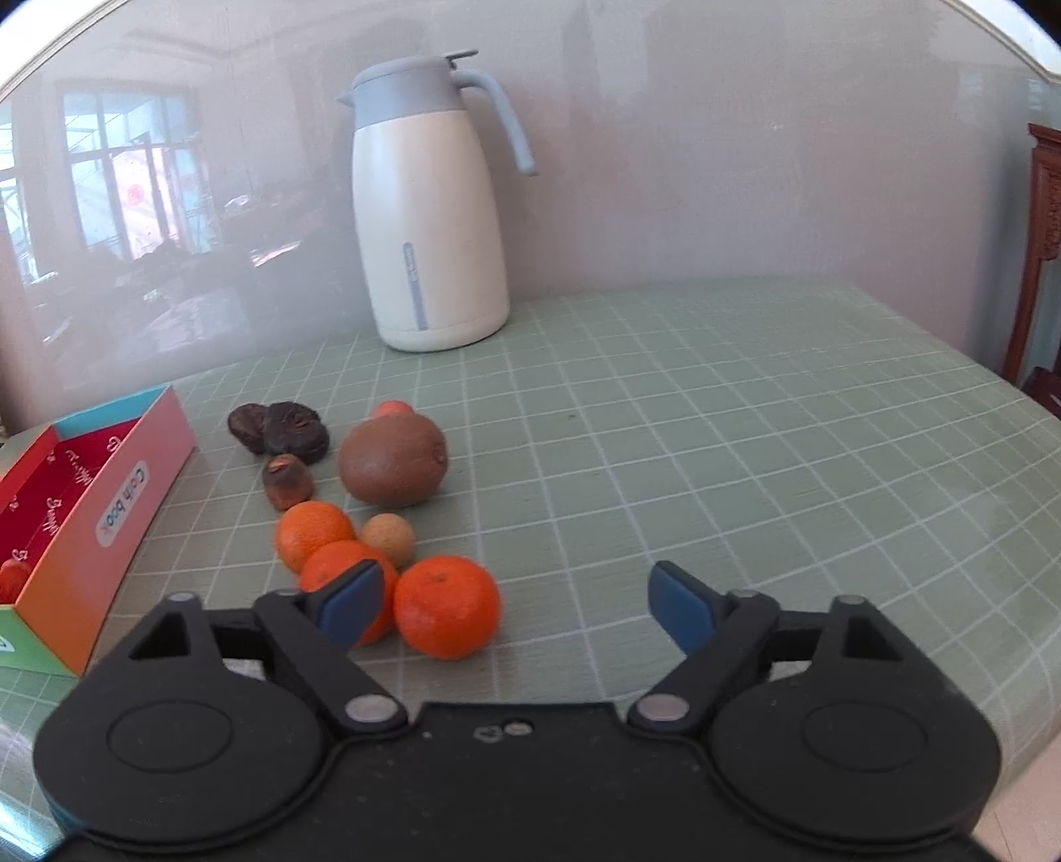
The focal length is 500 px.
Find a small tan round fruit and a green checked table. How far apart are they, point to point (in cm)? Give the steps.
Small tan round fruit: at (388, 539), depth ≈ 21.0 cm
Green checked table: at (730, 431), depth ≈ 28.1 cm
Offset in the image plane ≈ 19.2 cm
Depth offset = 28.1 − 21.0 = 7.1 cm
Total distance = √(offset in the image plane² + depth offset²) = √(19.2² + 7.1²) = 20.5 cm
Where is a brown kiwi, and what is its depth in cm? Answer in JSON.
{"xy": [393, 461], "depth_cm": 23.5}
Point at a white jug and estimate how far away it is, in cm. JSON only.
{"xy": [432, 219], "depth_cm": 36.7}
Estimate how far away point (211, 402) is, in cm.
41.2
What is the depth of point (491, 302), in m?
0.426
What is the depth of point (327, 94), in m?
0.389
